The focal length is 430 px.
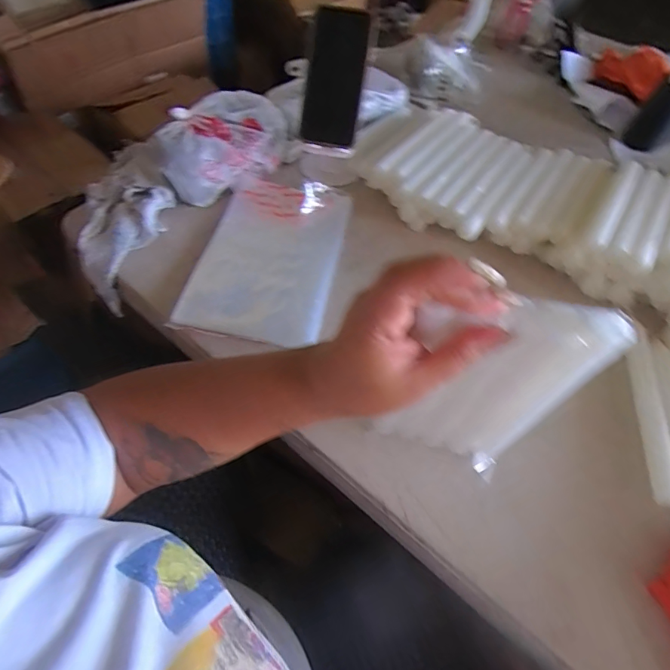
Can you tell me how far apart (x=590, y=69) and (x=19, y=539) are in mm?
1181

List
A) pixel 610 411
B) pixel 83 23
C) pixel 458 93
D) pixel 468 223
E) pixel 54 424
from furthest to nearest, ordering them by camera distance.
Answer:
pixel 83 23, pixel 458 93, pixel 468 223, pixel 610 411, pixel 54 424

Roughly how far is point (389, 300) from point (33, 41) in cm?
196.5

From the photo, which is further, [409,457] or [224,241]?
[224,241]

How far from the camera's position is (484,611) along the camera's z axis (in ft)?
1.126

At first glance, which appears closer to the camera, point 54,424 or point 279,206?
point 54,424

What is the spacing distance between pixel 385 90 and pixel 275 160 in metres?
0.250

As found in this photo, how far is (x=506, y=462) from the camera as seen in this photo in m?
0.394

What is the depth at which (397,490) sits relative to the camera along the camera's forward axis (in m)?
0.378

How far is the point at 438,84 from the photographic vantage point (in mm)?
813

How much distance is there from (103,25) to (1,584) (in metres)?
1.855

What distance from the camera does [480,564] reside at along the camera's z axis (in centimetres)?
35.7

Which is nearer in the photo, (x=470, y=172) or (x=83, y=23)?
(x=470, y=172)

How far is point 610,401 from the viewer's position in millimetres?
418

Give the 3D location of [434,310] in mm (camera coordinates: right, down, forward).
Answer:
(53, -13, 230)

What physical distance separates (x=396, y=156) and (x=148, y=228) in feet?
1.125

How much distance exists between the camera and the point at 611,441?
0.400 m

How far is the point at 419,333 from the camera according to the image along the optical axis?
0.792 feet

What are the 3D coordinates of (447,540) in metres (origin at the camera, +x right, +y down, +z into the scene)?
(0.096, 0.174, 0.363)

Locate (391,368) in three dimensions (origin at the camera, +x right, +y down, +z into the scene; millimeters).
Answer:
(30, 18, 228)

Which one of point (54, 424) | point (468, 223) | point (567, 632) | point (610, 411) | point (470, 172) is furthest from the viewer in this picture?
point (470, 172)

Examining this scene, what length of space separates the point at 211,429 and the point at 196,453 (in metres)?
0.027

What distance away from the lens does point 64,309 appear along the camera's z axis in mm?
1066
